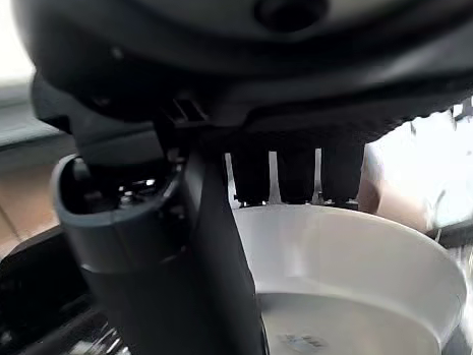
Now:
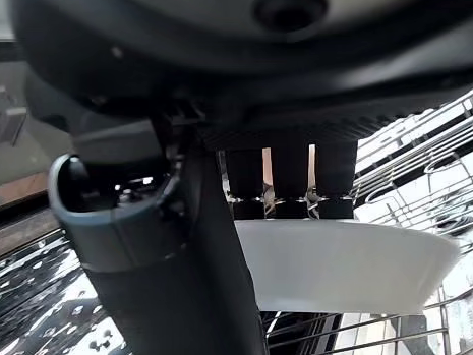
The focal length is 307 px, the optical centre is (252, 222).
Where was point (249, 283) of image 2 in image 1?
on the gripper
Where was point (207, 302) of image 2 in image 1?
on the gripper
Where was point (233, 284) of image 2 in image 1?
on the gripper
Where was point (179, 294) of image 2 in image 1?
on the gripper
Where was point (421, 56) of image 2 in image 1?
on the gripper
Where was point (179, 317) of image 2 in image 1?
on the gripper
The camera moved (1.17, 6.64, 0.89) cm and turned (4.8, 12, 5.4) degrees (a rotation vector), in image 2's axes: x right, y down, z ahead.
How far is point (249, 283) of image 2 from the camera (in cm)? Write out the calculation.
In image 1: it moves with the camera, so can't triangulate
Depth ≈ 7.5 cm
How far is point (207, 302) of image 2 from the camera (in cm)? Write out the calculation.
In image 1: it moves with the camera, so can't triangulate
Depth ≈ 6.3 cm
